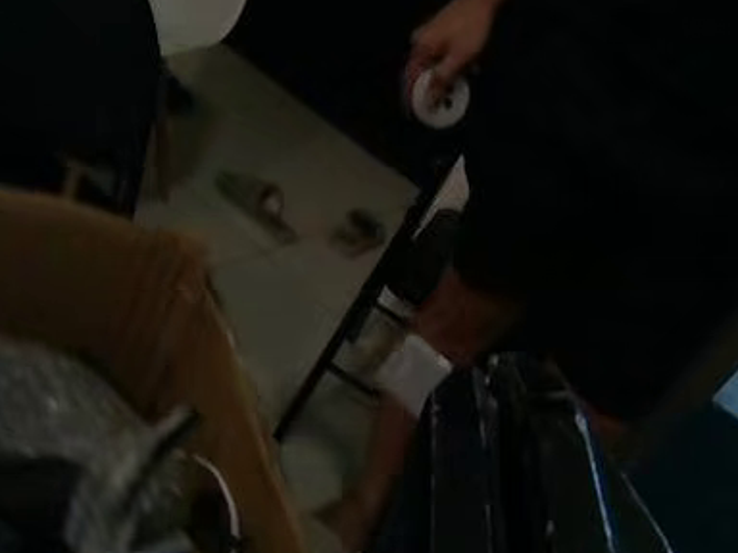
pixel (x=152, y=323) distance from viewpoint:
57 cm.
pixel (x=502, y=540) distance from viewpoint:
7 cm.
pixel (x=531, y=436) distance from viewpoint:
8 cm.
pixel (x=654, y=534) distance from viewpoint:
7 cm.
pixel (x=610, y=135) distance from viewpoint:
73 cm.
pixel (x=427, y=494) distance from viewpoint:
8 cm.
